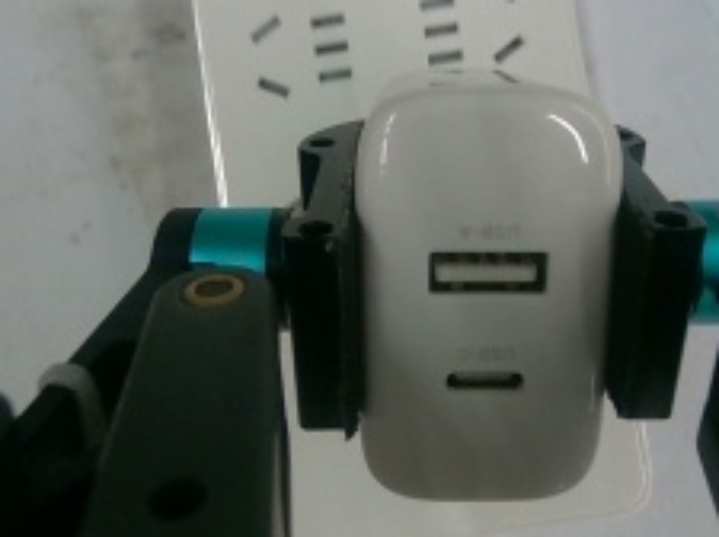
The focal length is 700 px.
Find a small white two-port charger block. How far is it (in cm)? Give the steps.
Location: (487, 148)
Edge pixels: (488, 75), (488, 497)
Size in pixels = 497 - 75 = 422 px
Physical size ~ 6.0 cm
Depth = focal length * physical size / size in pixels = 700 * 6.0 / 422 = 10.0 cm
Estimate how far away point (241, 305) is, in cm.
7.5
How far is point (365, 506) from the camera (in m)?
0.15
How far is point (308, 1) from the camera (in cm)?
15.2
